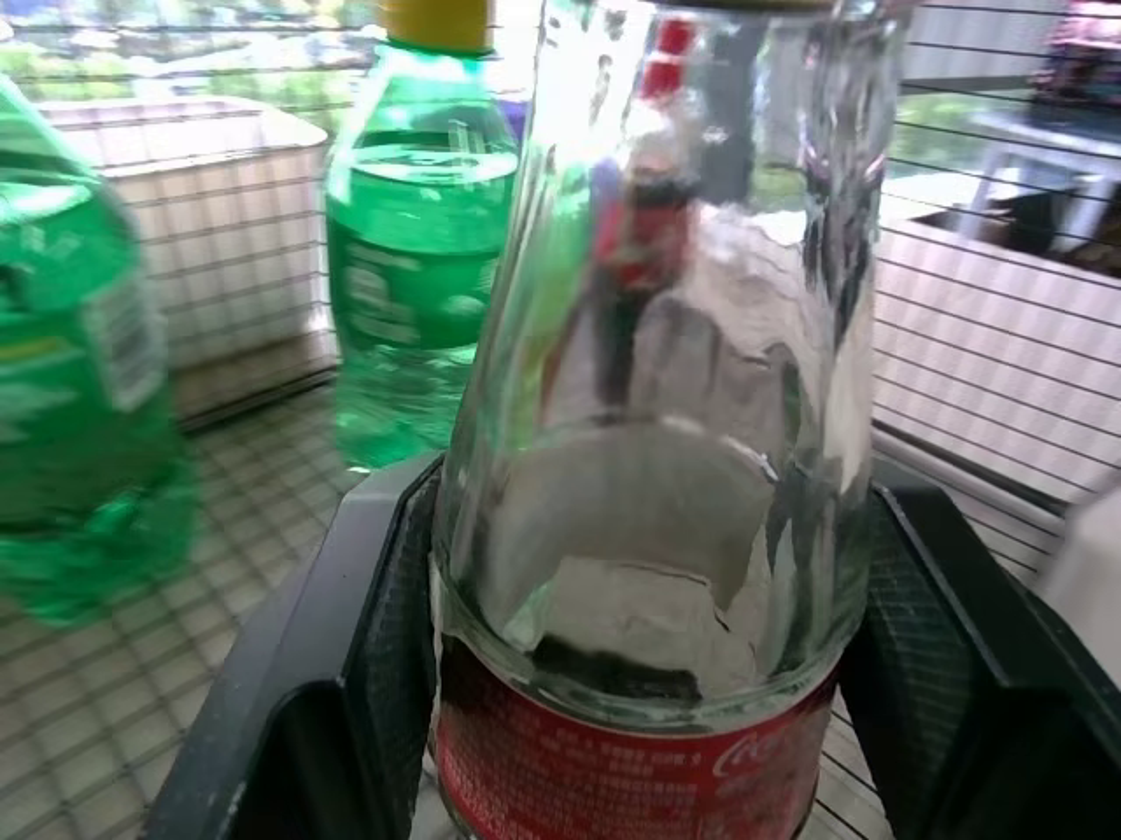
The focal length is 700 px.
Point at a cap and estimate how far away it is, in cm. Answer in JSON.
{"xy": [433, 25], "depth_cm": 16.5}
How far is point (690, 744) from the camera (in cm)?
6.4
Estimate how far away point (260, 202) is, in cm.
27.2
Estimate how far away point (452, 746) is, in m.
0.079
